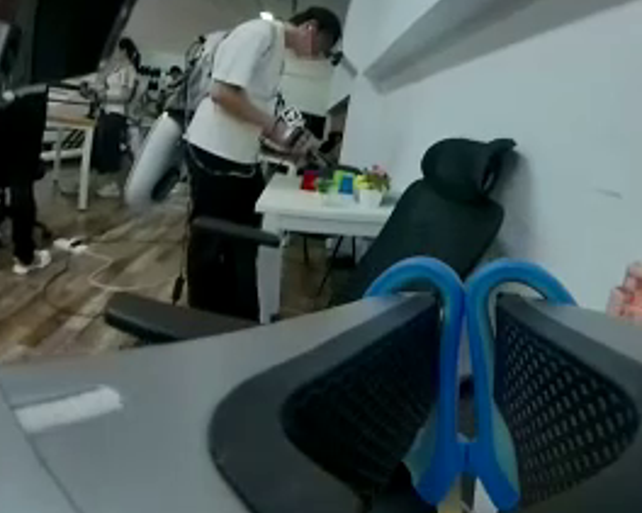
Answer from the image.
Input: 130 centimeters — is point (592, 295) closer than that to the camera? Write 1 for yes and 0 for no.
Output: 1
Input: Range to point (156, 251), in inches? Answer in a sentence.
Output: Measured from the camera, point (156, 251) is 105.2 inches away.
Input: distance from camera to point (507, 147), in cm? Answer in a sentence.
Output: From where the picture was taken, point (507, 147) is about 66.9 centimeters away.
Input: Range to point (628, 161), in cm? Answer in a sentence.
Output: From the lens, point (628, 161) is about 40.1 centimeters away.
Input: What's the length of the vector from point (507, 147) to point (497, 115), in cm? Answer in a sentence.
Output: The actual distance between point (507, 147) and point (497, 115) is close to 18.5 centimeters.
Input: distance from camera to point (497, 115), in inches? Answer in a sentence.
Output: The range from the camera to point (497, 115) is 31.3 inches.
